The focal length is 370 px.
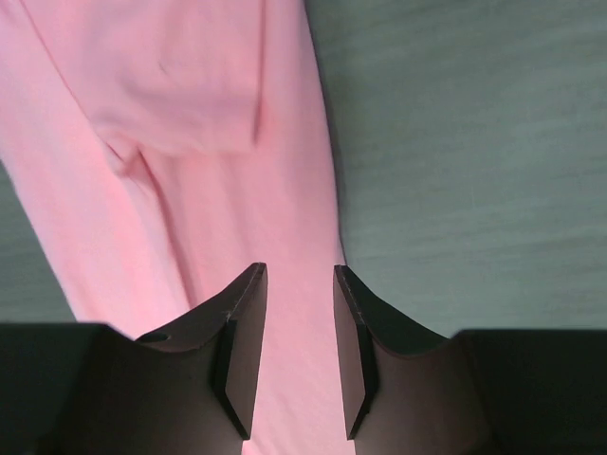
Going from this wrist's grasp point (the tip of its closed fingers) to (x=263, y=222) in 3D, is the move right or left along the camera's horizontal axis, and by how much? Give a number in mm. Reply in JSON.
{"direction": "left", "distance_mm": 21}

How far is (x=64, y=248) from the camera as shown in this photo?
25.6cm

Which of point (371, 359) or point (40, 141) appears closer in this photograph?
point (371, 359)

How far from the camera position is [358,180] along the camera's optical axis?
0.628 feet

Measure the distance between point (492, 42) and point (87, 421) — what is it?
0.184 metres

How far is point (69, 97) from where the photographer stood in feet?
0.688

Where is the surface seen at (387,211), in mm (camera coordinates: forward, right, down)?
(195, 43, -8)

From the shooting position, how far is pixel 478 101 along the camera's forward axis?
165mm

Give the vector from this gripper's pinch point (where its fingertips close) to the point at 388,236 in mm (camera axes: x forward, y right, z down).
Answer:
(50, 48, -13)

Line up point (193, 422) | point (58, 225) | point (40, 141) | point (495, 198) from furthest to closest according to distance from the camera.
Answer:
point (58, 225) > point (40, 141) > point (495, 198) > point (193, 422)

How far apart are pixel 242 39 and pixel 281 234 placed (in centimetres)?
10.3

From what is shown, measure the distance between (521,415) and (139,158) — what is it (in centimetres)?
22.4

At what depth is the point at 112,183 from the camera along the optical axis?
0.743 feet

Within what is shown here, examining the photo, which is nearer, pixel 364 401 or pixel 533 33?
pixel 364 401

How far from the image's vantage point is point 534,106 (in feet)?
0.529

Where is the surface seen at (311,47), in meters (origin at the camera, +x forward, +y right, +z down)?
(0.172, 0.003, -0.084)

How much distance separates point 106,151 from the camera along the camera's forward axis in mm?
218

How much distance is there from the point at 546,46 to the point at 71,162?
258 millimetres

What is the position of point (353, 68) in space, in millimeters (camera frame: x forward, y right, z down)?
(172, 22, -73)

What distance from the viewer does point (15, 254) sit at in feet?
0.884

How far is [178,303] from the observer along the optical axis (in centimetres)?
25.2

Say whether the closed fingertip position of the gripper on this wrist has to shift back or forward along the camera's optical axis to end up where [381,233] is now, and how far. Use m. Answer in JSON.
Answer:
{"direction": "forward", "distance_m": 0.051}

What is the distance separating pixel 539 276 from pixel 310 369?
0.486 ft

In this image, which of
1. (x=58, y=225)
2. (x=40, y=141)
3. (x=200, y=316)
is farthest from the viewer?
(x=58, y=225)

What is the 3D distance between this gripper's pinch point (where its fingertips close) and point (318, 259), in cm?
6.6

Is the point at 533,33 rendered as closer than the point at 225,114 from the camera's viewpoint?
Yes

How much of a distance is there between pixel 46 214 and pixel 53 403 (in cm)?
26.6
